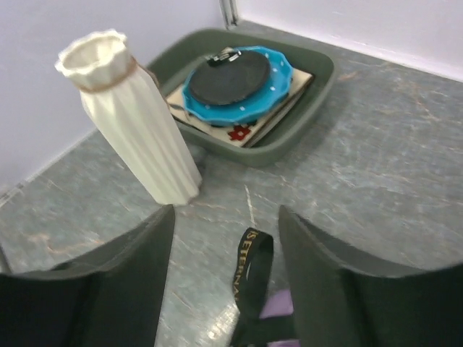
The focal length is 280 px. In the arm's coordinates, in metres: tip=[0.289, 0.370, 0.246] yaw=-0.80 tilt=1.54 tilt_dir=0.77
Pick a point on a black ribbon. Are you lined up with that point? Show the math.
Black ribbon: pixel (256, 332)
Where the gripper would land if it went straight down: (266, 310)
Gap right in the picture ≈ -0.011 m
Gap up in the picture ≈ -0.024 m
Picture right, in the arm's axes = (cos(yaw), sin(yaw)) = (cos(-0.80), sin(-0.80)) = (0.697, -0.717)
Picture up, in the arm's axes = (-sin(yaw), cos(yaw)) = (0.717, 0.697)
Move = gap right * picture right + gap up * picture up = -0.011 * (0.697, -0.717) + (-0.024) * (0.717, 0.697) = (-0.025, -0.009) m
Target = tip + move = (0.289, 0.370) + (-0.025, -0.009) = (0.264, 0.361) m
Distance to move = sqrt((-0.025)^2 + (-0.009)^2) = 0.027 m
Lined up (within 0.02 m)? 0.027 >= 0.02, so no
